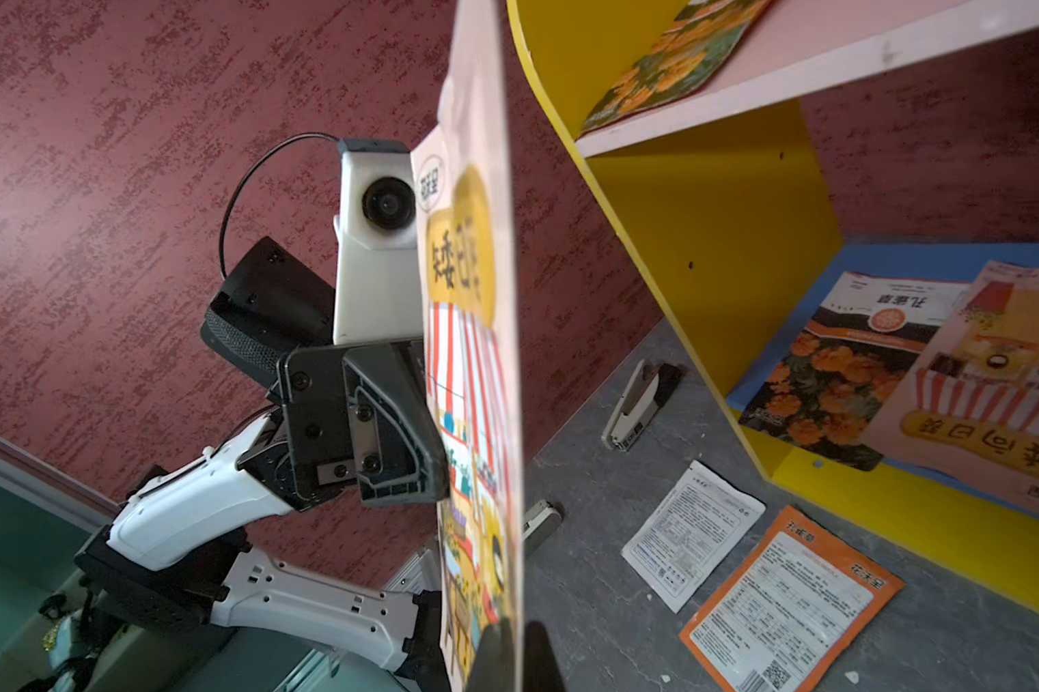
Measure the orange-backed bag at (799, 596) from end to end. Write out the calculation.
Actual span ≈ 16.9 cm
Endpoints: (720, 685), (846, 544)
Apparent span = √((846 − 720)² + (685 − 544)²) = 189 px
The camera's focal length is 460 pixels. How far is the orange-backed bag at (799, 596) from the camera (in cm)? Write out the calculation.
Distance = focal length × actual span ÷ apparent span = 460 × 16.9 ÷ 189 = 41.1 cm
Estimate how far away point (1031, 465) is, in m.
0.267
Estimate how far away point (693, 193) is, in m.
0.370
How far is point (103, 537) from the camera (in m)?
0.391
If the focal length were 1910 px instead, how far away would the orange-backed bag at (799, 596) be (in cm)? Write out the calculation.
Distance = focal length × actual span ÷ apparent span = 1910 × 16.9 ÷ 189 = 170.8 cm
